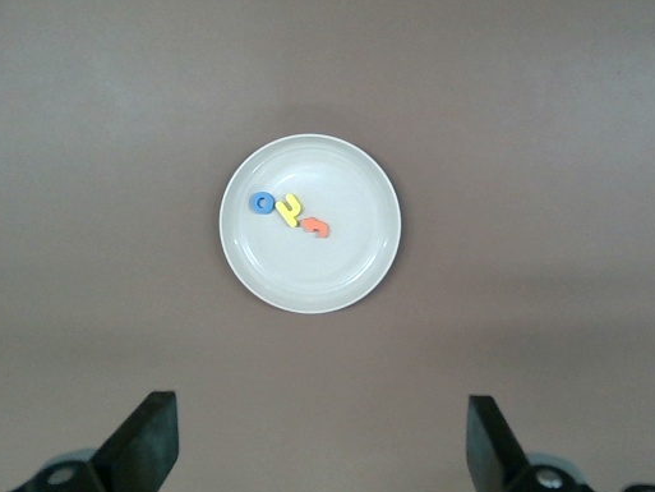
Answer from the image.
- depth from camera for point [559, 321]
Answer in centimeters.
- 57.3 centimeters.
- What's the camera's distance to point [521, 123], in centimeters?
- 53.8 centimeters.
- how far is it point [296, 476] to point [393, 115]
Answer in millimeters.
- 451 millimeters.
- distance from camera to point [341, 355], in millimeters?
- 594 millimeters.
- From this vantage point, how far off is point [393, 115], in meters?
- 0.544 meters.
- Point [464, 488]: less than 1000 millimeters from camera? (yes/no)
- Yes.
